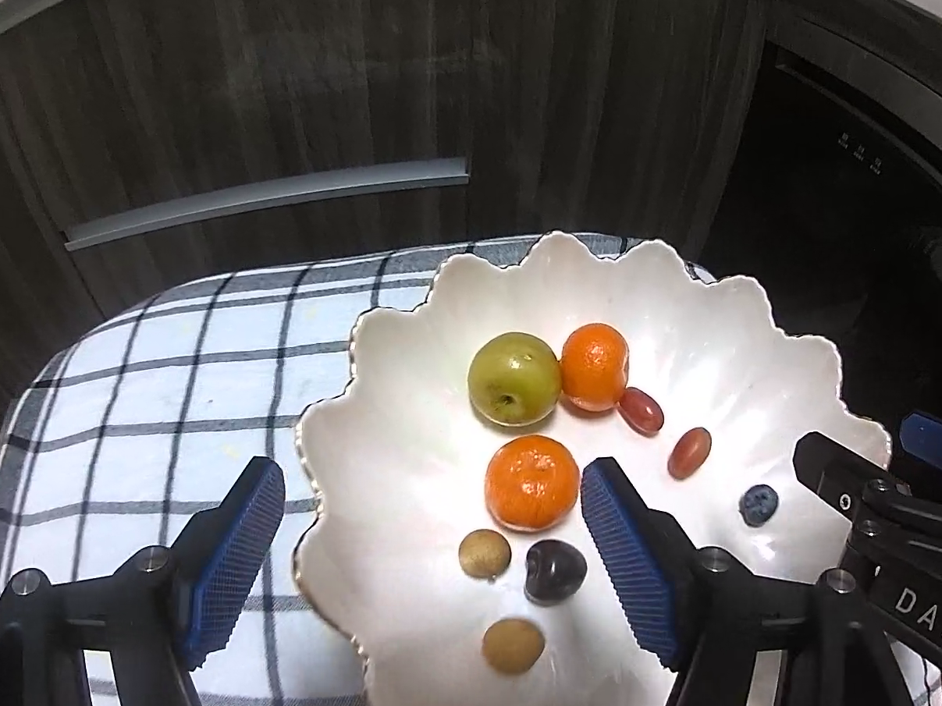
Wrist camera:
Input: If the robot exchanged the positions of the green fruit @ [513, 372] and the blueberry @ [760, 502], would the green fruit @ [513, 372] appear on the right or left of the blueberry?
Output: right
Input: If the arm must grab whichever item is horizontally nearer the right edge of the image, which does it take, the blueberry or the green fruit @ [513, 372]?
Output: the blueberry
